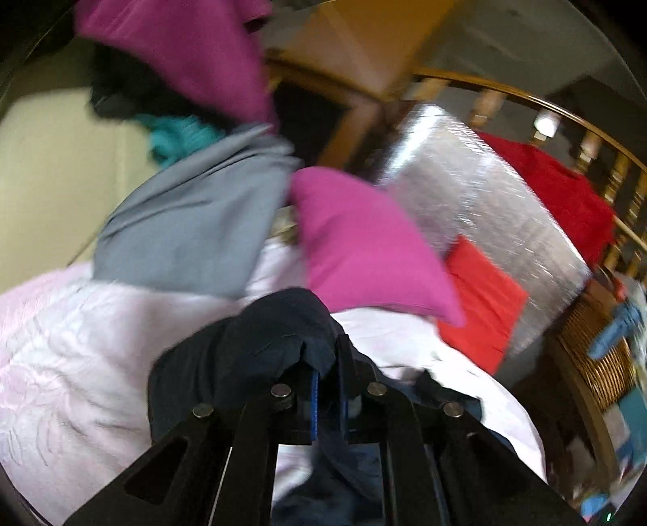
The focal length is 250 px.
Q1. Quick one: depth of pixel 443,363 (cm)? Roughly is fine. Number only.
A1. 52

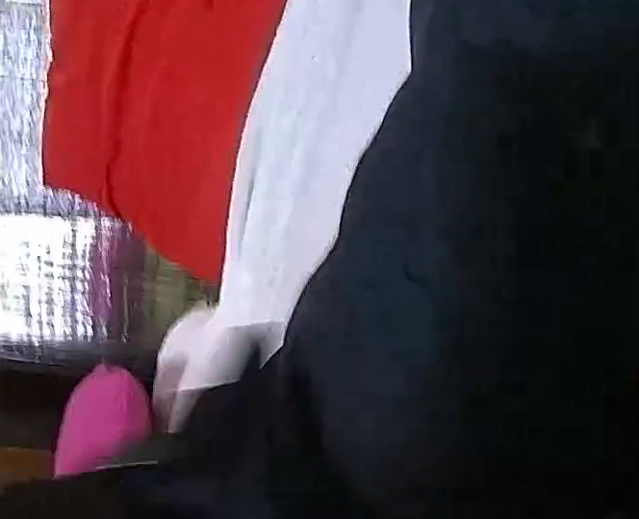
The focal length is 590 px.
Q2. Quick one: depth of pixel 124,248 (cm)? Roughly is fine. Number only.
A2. 91

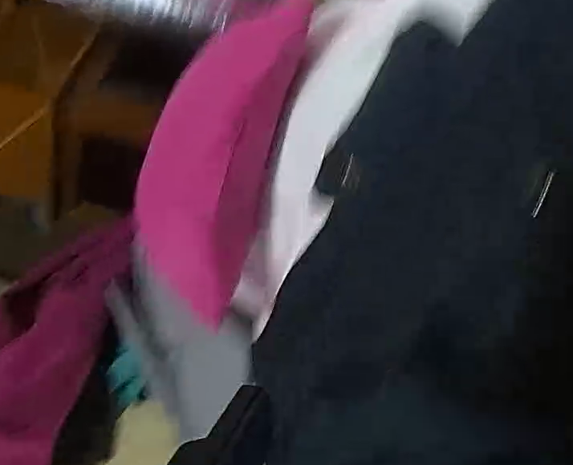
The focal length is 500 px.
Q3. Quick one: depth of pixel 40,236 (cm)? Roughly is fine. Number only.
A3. 429

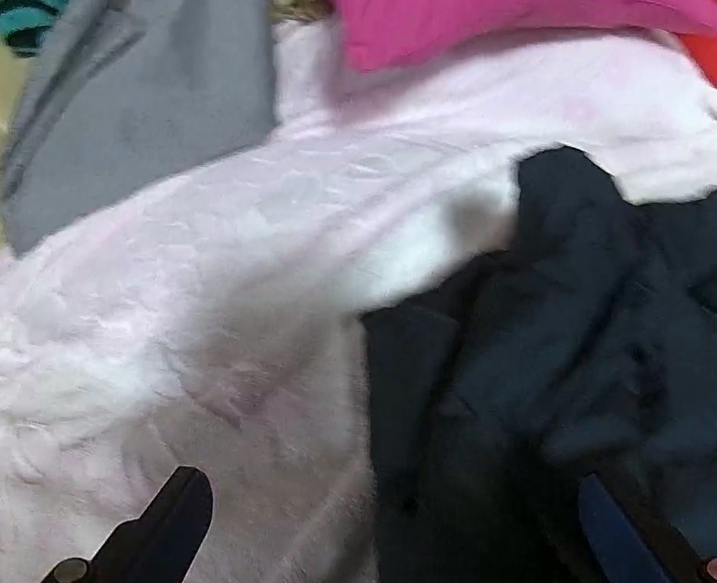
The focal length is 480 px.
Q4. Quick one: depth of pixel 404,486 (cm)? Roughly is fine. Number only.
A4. 14

